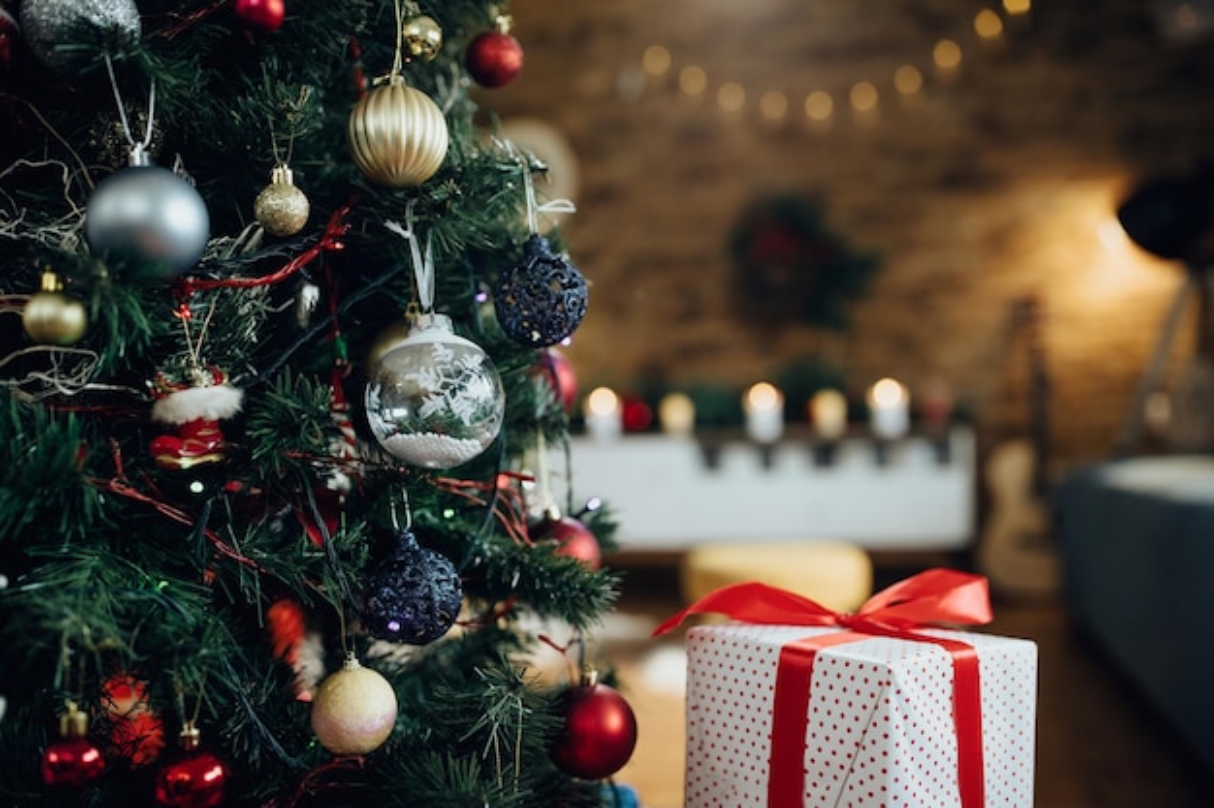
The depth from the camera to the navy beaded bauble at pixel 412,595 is 89.7 centimetres.
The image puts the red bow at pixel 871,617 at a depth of 103.5 centimetres.
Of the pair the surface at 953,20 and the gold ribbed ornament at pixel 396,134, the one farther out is the surface at 953,20.
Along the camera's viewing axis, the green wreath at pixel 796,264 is 330.1 centimetres out.
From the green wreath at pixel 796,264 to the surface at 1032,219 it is 53.3 centimetres.
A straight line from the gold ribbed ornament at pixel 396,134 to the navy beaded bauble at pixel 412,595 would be 28.9 centimetres long.
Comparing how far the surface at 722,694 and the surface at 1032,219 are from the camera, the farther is the surface at 1032,219.
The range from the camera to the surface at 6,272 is 89.7 centimetres.
